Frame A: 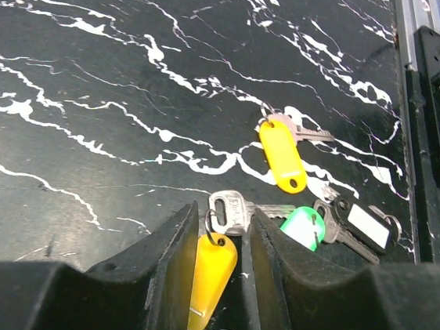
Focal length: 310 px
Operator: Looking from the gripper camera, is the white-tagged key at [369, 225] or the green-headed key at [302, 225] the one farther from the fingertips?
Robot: The white-tagged key.
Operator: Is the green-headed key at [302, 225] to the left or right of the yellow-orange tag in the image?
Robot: Right.
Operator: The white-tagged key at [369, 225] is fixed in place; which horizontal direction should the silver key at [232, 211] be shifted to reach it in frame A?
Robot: Right.
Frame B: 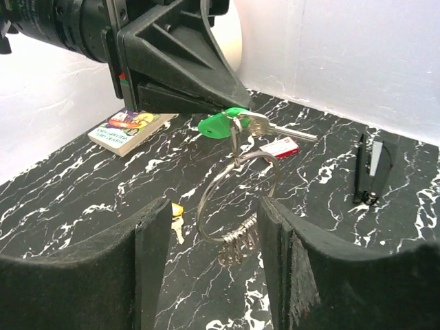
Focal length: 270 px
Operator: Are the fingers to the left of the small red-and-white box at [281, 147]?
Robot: Yes.
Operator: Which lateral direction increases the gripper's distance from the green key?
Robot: Left.
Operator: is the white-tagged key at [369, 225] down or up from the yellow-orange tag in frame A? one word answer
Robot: Up.
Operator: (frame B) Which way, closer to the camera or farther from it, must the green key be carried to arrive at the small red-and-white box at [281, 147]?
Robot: Farther.
